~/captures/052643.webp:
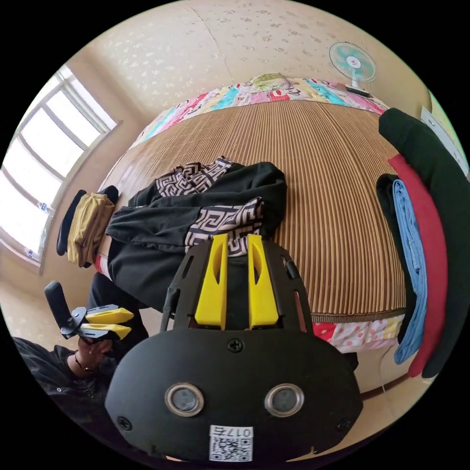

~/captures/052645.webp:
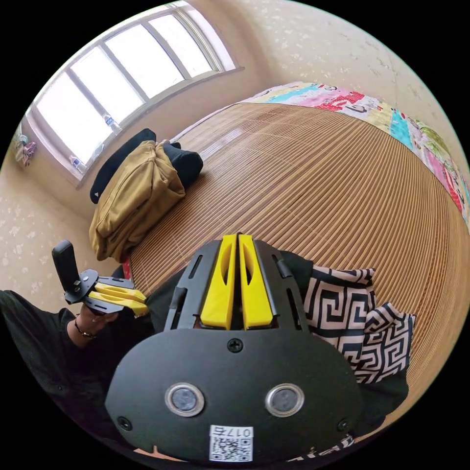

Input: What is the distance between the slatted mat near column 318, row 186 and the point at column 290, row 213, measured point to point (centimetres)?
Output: 8.2
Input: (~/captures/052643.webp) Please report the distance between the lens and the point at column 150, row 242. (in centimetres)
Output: 27.5
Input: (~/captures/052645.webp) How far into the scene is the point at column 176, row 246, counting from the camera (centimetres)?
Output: 25.9
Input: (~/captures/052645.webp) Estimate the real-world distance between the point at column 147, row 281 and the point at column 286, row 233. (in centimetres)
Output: 28.3
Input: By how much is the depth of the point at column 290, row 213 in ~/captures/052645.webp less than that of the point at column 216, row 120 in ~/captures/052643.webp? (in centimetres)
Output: 28.6
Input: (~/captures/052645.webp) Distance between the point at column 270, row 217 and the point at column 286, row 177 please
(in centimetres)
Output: 9.8
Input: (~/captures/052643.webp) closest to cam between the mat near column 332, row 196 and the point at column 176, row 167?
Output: mat near column 332, row 196
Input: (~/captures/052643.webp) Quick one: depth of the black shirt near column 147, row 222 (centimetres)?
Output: 30.1
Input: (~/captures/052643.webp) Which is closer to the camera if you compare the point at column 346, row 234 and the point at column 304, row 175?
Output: point at column 346, row 234
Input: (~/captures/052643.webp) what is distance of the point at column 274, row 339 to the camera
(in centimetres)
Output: 4.6
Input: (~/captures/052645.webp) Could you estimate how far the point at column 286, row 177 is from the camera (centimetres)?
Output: 24.0
